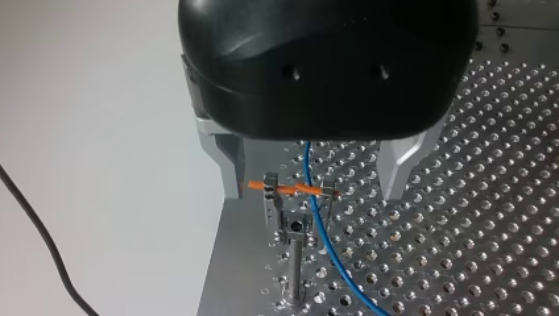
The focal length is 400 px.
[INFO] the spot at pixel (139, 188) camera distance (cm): 37.6
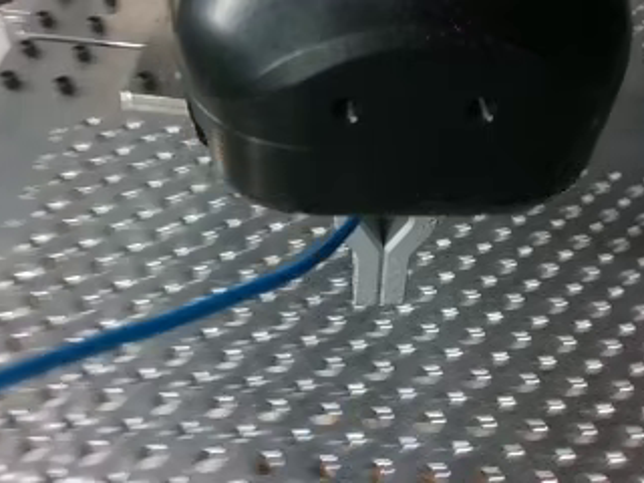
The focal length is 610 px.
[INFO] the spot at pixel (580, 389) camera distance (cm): 24.5
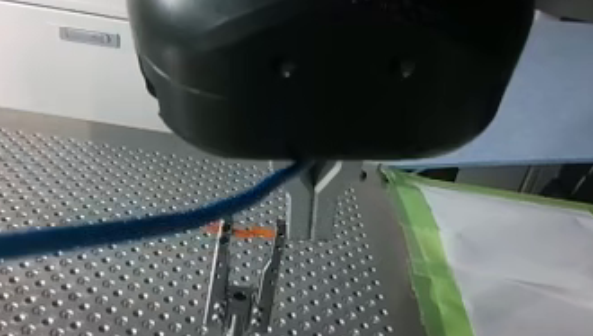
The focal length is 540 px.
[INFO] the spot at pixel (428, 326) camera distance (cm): 45.8
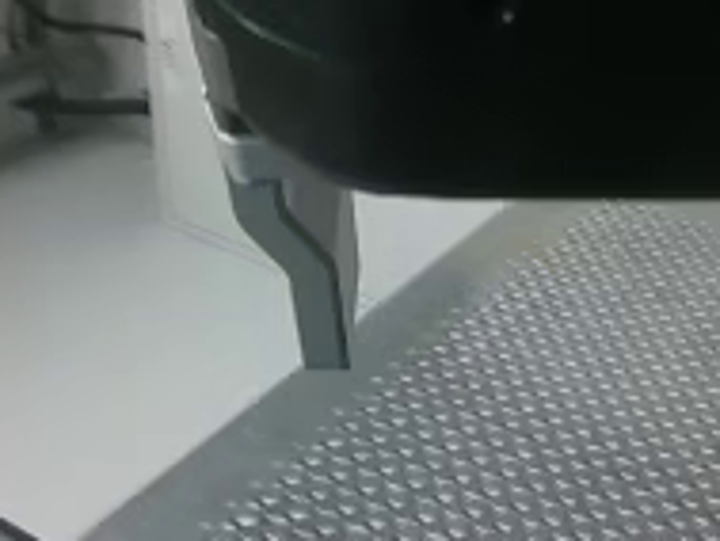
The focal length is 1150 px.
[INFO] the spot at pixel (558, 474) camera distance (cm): 67.8
